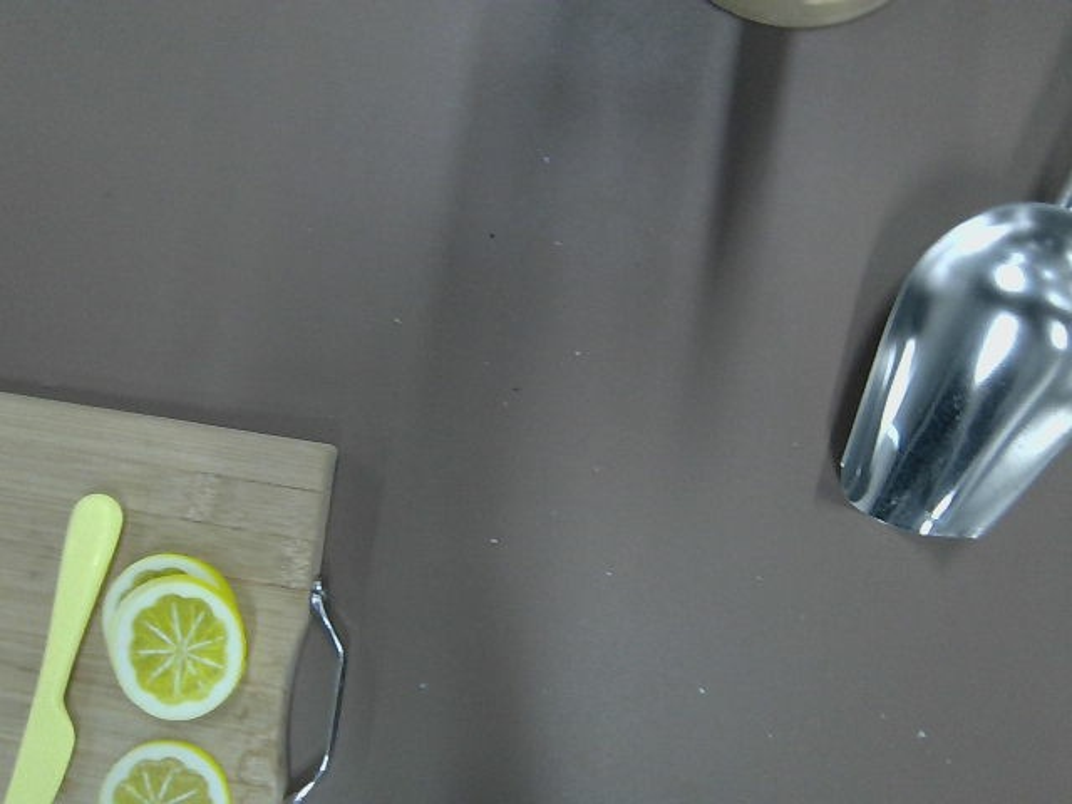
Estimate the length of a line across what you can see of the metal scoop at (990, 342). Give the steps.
Actual size ≈ 14.6 cm
Opposite edges: (928, 533), (1036, 203)
Size in pixels = √((1036 - 928)² + (533 - 203)²) = 347 px
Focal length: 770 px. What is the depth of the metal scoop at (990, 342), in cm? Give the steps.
Distance from the camera = focal length · actual size / size in pixels = 770 · 14.6 / 347 = 32.4 cm
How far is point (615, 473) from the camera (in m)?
0.362
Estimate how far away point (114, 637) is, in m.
0.332
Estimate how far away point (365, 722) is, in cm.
36.3
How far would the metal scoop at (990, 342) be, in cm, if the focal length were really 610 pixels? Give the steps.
Distance from the camera = focal length · actual size / size in pixels = 610 · 14.6 / 347 = 25.7 cm
